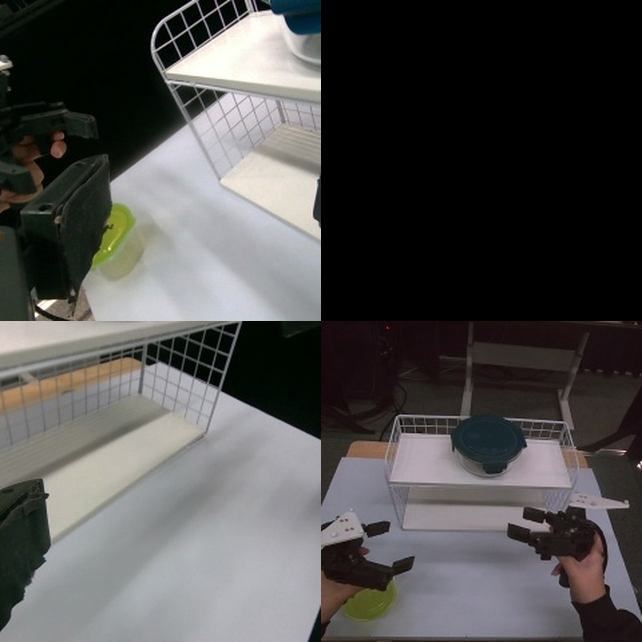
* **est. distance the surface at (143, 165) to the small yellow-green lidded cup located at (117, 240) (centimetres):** 25.2
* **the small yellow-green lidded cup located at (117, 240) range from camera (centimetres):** 37.2
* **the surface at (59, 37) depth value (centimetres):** 103.8
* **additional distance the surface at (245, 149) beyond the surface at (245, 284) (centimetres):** 16.9
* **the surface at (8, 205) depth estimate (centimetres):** 36.5
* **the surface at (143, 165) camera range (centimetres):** 60.7
